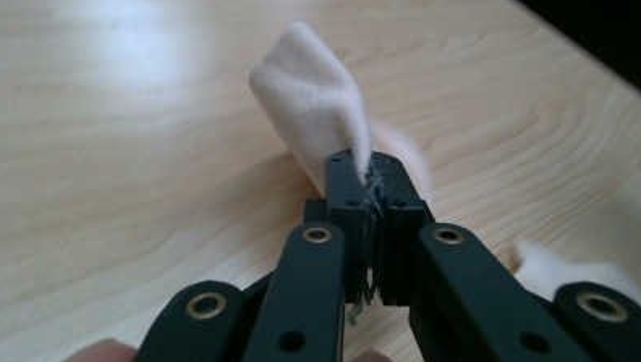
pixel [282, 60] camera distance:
0.13 m
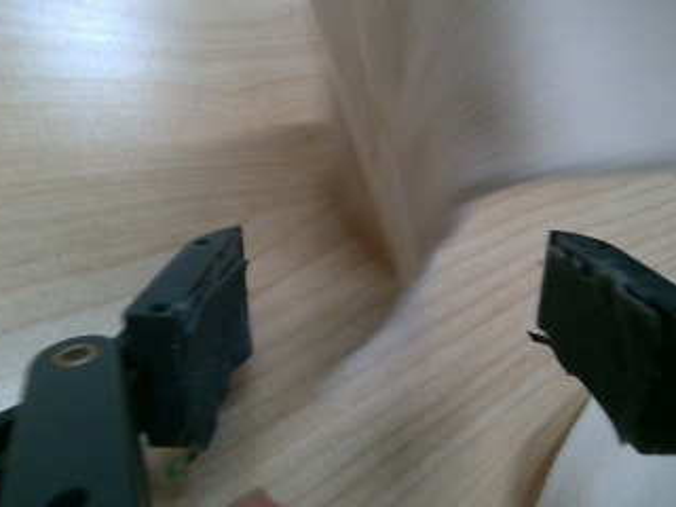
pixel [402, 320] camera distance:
0.13 m
